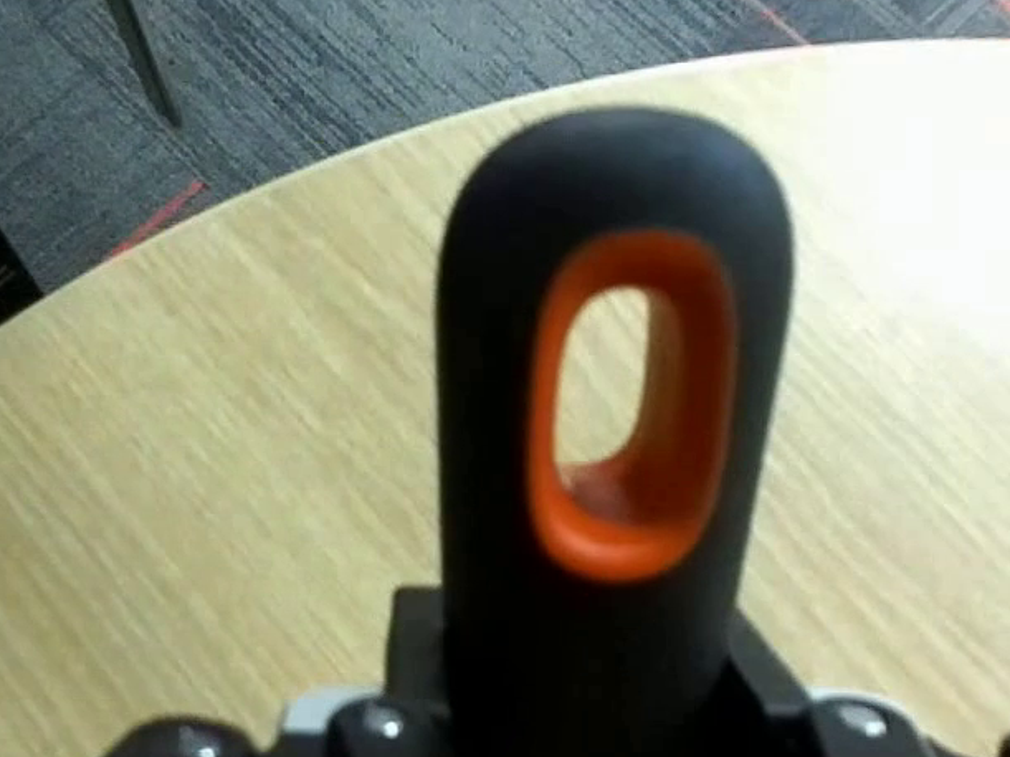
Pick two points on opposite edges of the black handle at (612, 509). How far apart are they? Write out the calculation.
Actual size ≈ 3.2 cm
Endpoints: (439, 489), (748, 526)
Apparent size = sqrt((748 - 439)^2 + (526 - 489)^2) = 311 px
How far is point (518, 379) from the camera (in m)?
0.109
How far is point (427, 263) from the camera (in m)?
0.338
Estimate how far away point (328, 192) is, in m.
0.344
